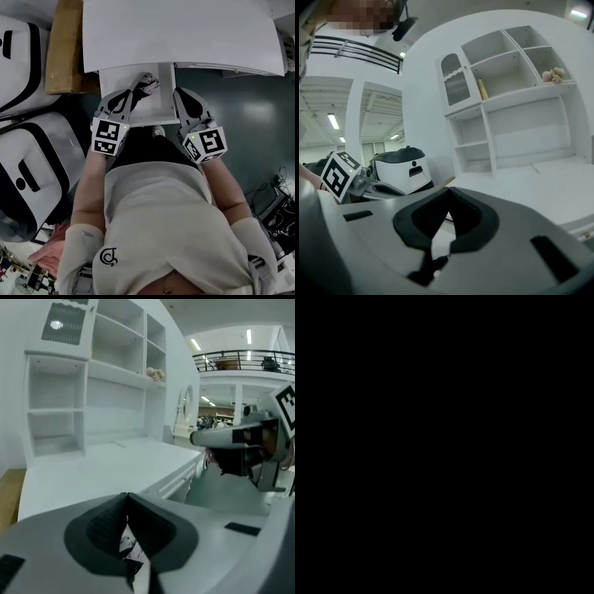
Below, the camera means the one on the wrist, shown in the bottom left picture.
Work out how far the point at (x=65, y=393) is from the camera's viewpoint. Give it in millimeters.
516 millimeters.

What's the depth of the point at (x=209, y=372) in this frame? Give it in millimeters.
3309 millimeters.

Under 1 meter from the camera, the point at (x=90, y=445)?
Yes.

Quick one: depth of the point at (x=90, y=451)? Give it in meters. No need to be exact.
0.61 meters.

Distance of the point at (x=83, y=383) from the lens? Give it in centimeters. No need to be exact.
42 centimeters.

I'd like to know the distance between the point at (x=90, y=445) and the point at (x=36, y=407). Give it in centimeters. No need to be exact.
43 centimeters.

